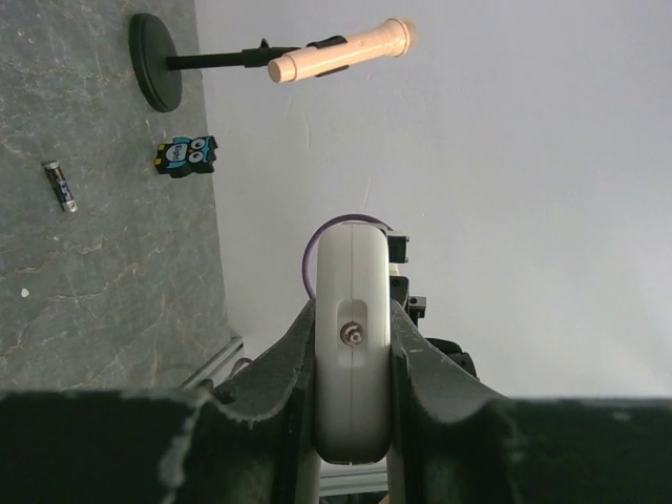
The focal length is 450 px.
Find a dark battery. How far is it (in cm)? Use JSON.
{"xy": [51, 167], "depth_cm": 35.0}
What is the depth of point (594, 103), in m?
0.826
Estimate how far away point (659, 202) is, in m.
0.836
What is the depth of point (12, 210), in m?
0.312
